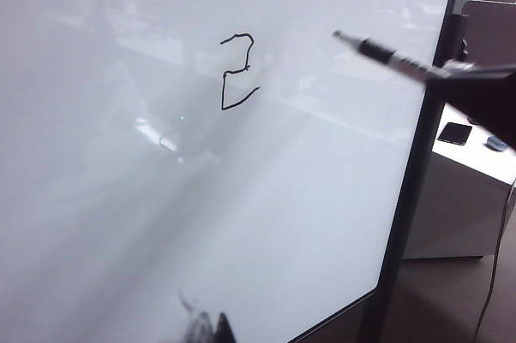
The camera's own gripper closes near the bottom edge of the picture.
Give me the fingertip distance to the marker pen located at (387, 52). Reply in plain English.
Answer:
About 27.5 centimeters from the marker pen located at (387, 52).
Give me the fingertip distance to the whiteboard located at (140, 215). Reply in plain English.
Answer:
About 26.7 centimeters from the whiteboard located at (140, 215).
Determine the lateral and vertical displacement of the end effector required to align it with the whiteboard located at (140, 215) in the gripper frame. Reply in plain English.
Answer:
In the end effector's frame, pointing the fingers straight at the whiteboard located at (140, 215) calls for a shift of 9.0 centimeters to the left and 12.2 centimeters down.
